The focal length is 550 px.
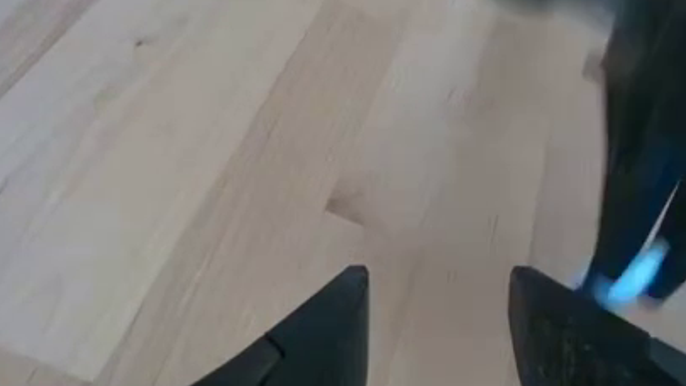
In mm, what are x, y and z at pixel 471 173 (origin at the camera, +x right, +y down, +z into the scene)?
(63, -9, 264)

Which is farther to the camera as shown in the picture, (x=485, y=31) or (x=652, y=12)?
(x=485, y=31)

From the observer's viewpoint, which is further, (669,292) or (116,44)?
(116,44)

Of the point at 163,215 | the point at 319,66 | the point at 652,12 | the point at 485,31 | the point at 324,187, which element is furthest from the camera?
the point at 485,31

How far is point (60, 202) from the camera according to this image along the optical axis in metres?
0.218

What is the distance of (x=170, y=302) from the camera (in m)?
0.206

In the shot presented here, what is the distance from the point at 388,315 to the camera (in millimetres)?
218

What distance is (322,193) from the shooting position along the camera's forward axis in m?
0.242

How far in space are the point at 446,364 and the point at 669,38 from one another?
0.454 feet

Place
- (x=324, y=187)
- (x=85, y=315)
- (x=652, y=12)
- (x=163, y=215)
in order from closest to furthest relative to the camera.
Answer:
(x=652, y=12)
(x=85, y=315)
(x=163, y=215)
(x=324, y=187)

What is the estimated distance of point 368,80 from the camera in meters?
0.282

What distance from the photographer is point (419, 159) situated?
26.1 cm

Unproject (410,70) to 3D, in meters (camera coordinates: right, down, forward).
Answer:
(0.037, -0.065, 0.292)

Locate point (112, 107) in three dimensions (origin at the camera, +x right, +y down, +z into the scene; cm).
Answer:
(-9.8, -3.6, 24.5)

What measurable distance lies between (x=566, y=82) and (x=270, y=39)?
0.170 metres

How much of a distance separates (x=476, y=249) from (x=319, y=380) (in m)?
0.191

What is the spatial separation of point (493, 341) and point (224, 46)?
0.186 metres

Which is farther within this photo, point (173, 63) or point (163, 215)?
point (173, 63)

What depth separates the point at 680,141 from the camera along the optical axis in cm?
16.1

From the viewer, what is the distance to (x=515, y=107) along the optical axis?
29.3 cm

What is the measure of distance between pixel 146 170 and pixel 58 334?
0.071m

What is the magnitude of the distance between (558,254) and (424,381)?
3.61 inches

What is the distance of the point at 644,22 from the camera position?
0.548 feet
